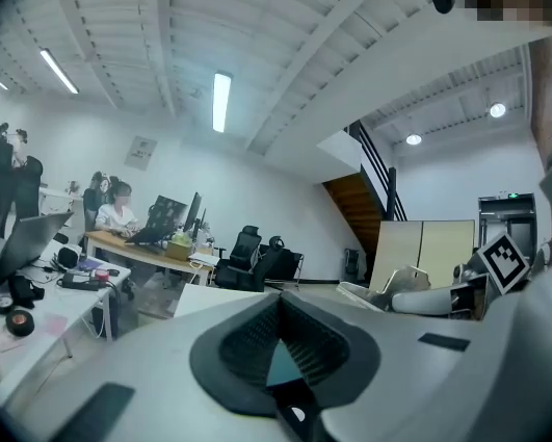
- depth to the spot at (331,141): 2.57 m
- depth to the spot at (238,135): 3.40 m
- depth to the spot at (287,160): 3.41 m
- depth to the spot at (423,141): 5.02 m
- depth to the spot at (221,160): 3.37 m
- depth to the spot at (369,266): 5.05 m
